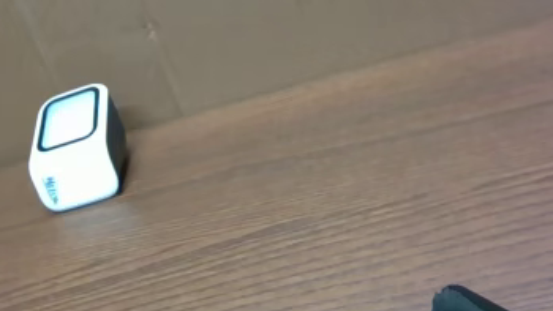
Q1. depth of the spot at pixel (378,60)
A1. 61.3 cm

Q2. Give an estimate of the distance between the spot at pixel (187,240) and the spot at pixel (378,60).
A2. 32.2 cm

Q3. Report the depth value at the spot at pixel (321,201).
A3. 42.7 cm

Q4. If you measured from the camera, how much farther would the spot at pixel (73,204) be than the spot at pixel (500,250)?
A4. 17.3 cm

Q5. depth of the spot at pixel (212,67) relative to the spot at pixel (187,240), how much more
A5. 18.8 cm

Q6. What depth does the camera see the spot at pixel (245,307) at?
A6. 35.1 cm

Q7. How far off is the spot at pixel (500,250) from the spot at pixel (245,307)?
A7. 16.1 cm

